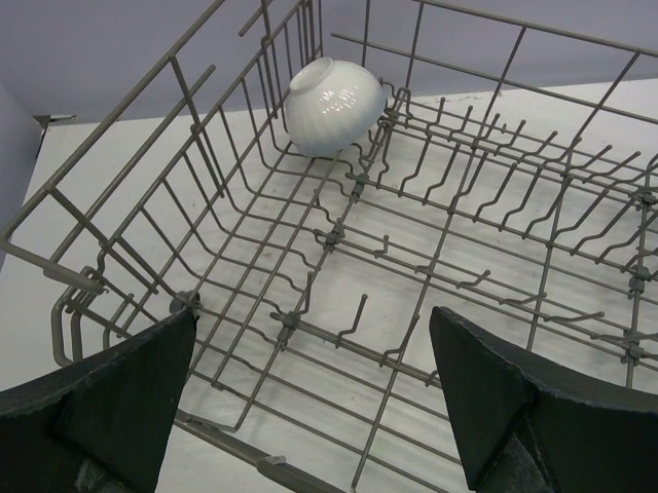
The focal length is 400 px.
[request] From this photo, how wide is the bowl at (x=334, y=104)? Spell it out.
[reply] eleven centimetres
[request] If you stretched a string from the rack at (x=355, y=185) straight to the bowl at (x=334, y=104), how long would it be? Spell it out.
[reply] ten centimetres
